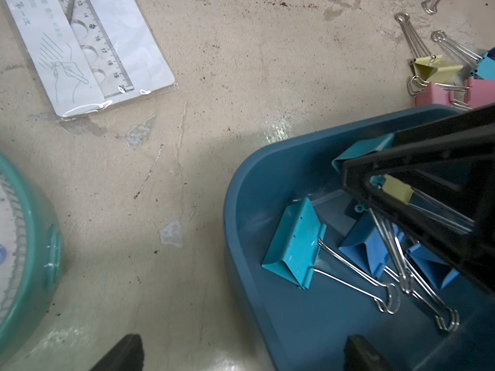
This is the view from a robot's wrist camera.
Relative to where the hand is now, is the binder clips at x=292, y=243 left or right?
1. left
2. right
2. right
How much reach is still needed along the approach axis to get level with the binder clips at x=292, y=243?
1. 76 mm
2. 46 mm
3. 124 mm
1. 76 mm
